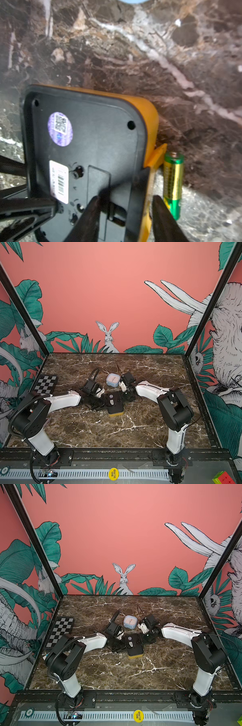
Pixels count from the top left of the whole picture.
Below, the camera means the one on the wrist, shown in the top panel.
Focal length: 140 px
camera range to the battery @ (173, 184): 9.5 centimetres
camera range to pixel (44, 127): 10.5 centimetres
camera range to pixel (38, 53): 14.3 centimetres
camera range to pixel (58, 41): 13.0 centimetres
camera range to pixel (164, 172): 9.9 centimetres
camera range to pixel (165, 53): 9.4 centimetres
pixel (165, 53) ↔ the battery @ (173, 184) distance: 8.6 centimetres
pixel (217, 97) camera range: 8.6 centimetres
